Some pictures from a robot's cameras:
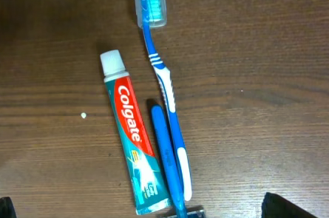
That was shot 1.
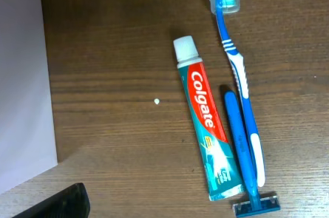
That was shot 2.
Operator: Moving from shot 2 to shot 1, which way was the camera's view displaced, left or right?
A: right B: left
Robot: A
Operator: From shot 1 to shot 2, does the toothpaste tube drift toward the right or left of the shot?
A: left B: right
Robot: B
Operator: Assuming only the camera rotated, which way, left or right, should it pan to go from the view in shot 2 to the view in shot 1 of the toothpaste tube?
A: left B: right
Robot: B
